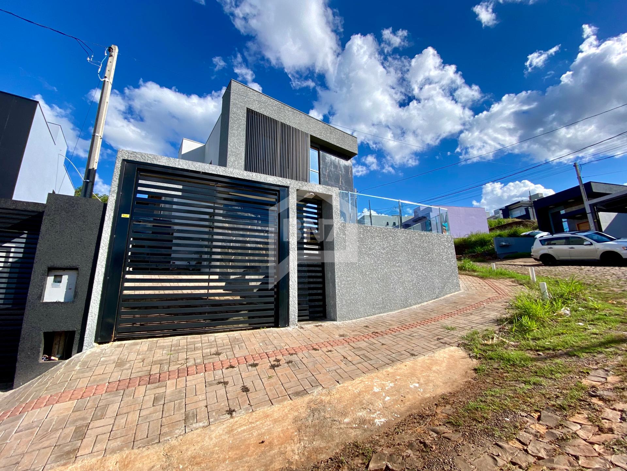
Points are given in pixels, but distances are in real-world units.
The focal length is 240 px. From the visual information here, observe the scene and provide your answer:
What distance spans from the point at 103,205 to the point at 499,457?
18.3ft

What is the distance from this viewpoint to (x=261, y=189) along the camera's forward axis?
5020mm

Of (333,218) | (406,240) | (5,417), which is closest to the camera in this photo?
(5,417)

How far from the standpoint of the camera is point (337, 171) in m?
11.9

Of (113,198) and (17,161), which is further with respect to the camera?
(17,161)

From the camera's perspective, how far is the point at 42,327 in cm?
318

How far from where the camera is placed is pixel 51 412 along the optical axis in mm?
2252

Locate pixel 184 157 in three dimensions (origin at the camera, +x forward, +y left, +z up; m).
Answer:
(12.16, 6.52, 3.97)

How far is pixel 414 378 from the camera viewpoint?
9.43ft

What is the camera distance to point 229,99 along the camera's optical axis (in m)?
8.56

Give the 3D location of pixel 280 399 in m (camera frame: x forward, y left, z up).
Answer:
(2.48, 0.34, -1.70)

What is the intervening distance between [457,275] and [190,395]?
8488 mm

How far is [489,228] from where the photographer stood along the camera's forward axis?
3052 cm

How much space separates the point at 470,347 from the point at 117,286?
5513 mm

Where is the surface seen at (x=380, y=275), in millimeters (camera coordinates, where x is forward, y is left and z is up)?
(6156, -1715, -1019)

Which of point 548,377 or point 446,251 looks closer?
point 548,377

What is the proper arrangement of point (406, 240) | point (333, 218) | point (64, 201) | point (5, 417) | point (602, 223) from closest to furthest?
point (5, 417) < point (64, 201) < point (333, 218) < point (406, 240) < point (602, 223)

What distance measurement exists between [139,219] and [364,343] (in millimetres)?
4291

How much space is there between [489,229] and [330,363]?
34993 mm

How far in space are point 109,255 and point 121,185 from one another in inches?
45.5

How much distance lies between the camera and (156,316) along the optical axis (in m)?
3.93

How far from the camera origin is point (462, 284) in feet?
29.4

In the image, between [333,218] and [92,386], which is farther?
[333,218]
